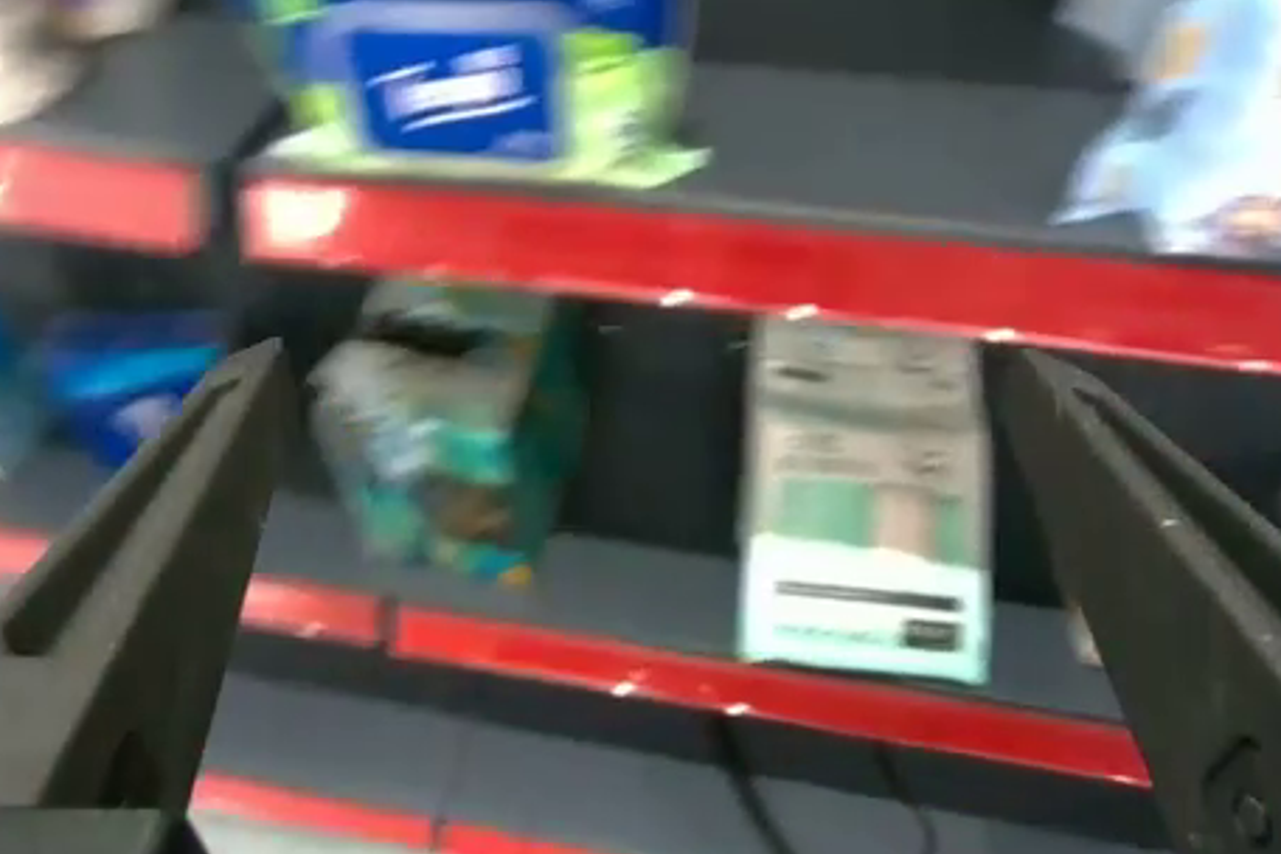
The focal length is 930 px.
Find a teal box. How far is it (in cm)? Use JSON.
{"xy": [448, 389], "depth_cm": 61.4}
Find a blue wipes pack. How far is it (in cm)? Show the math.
Location: (470, 57)
Edges: (262, 50), (686, 50)
Apparent span = 686 - 262 = 424 px
Actual span ≈ 18.9 cm
Depth = focal length · actual span / apparent span = 930 · 18.9 / 424 = 41.5 cm
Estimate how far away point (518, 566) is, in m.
0.71
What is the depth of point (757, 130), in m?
0.46
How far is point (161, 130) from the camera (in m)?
0.46
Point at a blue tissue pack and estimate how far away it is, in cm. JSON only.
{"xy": [122, 360], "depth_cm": 69.8}
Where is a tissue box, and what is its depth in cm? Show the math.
Location: (863, 478)
Edges: (745, 495), (983, 506)
Apparent span = √((983 - 745)² + (506 - 495)²) = 238 px
Actual span ≈ 17.7 cm
Depth = focal length · actual span / apparent span = 930 · 17.7 / 238 = 69.2 cm
